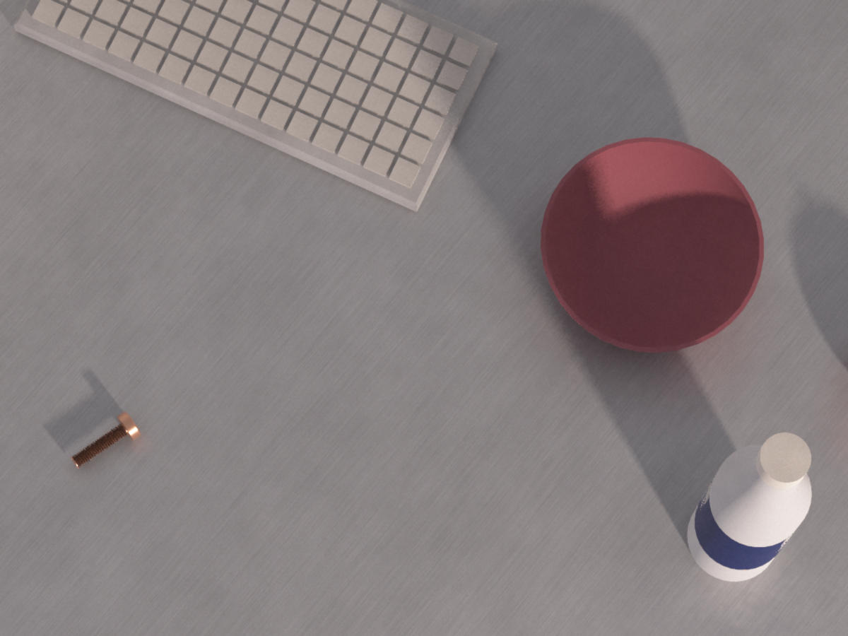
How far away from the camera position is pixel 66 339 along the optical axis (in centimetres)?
202.9

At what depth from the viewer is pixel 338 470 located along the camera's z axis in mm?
2012

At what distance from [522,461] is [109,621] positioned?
11.37 inches

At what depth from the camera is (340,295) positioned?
6.706ft

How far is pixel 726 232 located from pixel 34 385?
18.49 inches

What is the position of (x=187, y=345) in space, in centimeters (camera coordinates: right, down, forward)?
(-15.7, 1.8, 203.1)

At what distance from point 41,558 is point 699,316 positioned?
46.1 cm

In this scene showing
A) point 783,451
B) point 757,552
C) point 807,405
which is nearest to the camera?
point 783,451

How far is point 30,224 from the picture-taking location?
2.049 metres

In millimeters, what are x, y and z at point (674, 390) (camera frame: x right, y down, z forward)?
(166, 48, 2035)

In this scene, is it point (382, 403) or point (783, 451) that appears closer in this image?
point (783, 451)

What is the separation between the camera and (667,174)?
6.728 ft

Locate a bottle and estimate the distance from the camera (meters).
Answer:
(751, 508), 1.845 meters

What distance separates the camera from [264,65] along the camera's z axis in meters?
2.071

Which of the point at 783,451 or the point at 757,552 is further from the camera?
the point at 757,552

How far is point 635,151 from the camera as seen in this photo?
2.036 meters

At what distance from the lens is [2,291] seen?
2036 mm

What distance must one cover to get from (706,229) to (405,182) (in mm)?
204
